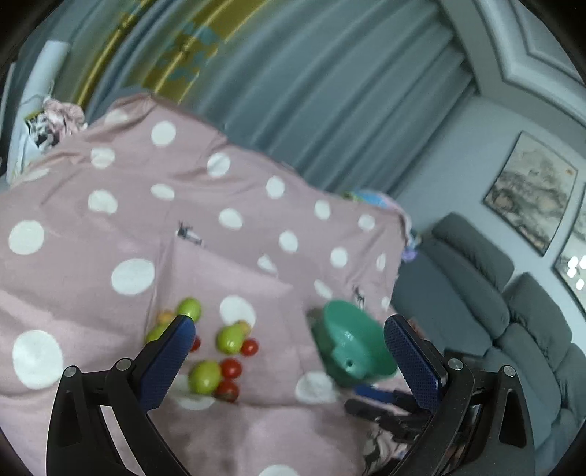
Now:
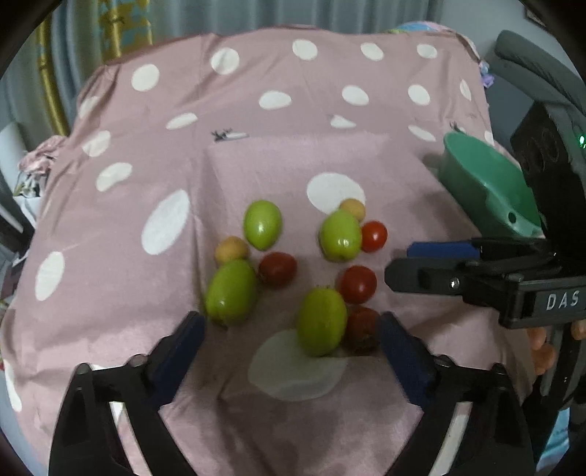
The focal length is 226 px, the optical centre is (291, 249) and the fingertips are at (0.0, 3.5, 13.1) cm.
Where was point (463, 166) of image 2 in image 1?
[329, 326]
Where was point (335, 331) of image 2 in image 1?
[211, 385]
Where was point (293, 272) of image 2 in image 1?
[197, 347]
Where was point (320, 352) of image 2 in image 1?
[201, 391]
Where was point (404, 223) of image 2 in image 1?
[273, 347]
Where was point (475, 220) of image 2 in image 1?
[323, 359]
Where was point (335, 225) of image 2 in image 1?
[229, 332]
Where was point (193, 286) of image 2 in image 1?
[143, 327]
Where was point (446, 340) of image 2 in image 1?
[276, 412]
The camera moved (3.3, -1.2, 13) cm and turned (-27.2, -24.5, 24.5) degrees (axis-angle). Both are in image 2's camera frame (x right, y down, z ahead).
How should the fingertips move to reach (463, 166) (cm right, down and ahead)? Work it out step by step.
Match in image 1: (329, 326)
Lens distortion: too large to triangulate
Depth by eye ≈ 18.0 cm
Right of the camera ≈ 18.8 cm
Down from the camera ≈ -9.1 cm
Offset = (right, down, depth) - fingertips = (18.8, -9.1, 18.0) - (0.0, 3.5, 13.1) = (18.8, -12.6, 4.9) cm
Between the fingers? no
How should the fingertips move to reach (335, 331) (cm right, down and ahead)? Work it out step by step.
Match in image 1: (211, 385)
Lens distortion: too large to triangulate
Depth by eye ≈ 13.2 cm
Right of the camera ≈ 2.8 cm
Down from the camera ≈ 5.1 cm
Offset = (right, down, depth) - fingertips = (2.8, 5.1, 13.2) - (0.0, 3.5, 13.1) = (2.8, 1.6, 0.1) cm
Between the fingers? maybe
